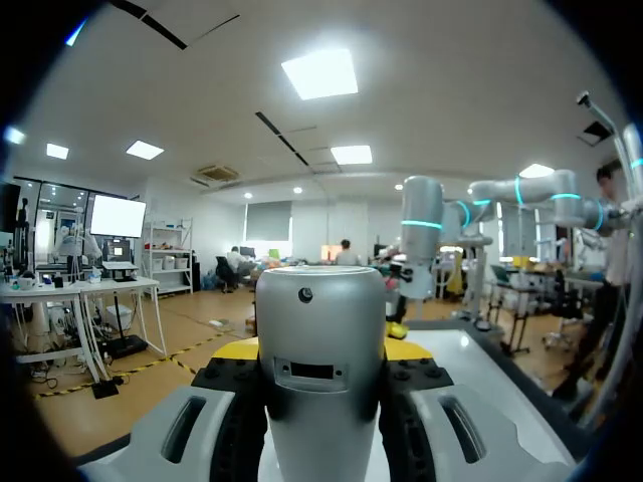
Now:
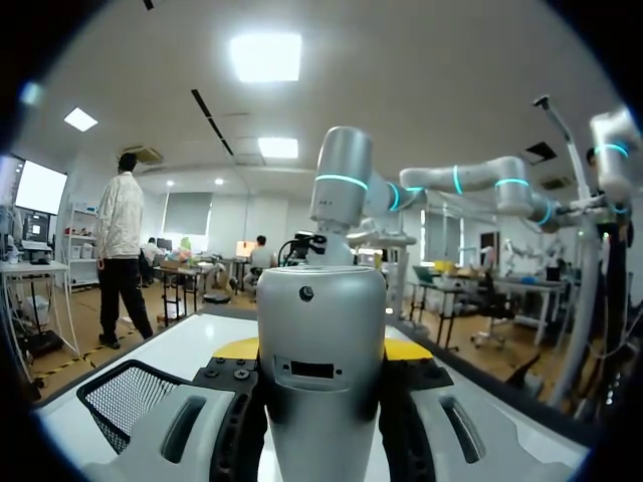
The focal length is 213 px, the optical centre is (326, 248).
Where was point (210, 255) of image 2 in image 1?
[295, 260]
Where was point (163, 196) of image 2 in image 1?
[242, 207]
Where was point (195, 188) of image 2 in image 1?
[274, 198]
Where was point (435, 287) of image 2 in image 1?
[511, 287]
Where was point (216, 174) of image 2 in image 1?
[294, 183]
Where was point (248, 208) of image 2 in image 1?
[329, 213]
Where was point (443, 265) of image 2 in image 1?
[520, 261]
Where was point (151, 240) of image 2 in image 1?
[234, 249]
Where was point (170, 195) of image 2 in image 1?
[249, 206]
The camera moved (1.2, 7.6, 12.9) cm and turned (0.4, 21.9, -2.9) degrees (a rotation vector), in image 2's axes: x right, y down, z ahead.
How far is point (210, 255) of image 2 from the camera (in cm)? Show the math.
In image 1: (295, 260)
Lens distortion: too large to triangulate
Estimated depth ≈ 436.1 cm
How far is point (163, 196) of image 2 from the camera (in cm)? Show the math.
In image 1: (242, 207)
Lens distortion: too large to triangulate
Estimated depth ≈ 424.8 cm
